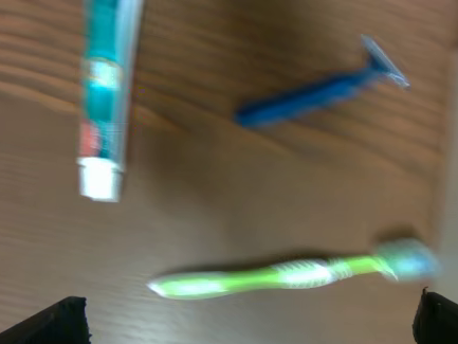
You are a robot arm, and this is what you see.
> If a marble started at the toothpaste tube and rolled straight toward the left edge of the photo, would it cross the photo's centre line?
no
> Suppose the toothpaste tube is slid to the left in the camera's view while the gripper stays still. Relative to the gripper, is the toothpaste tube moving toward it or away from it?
away from it
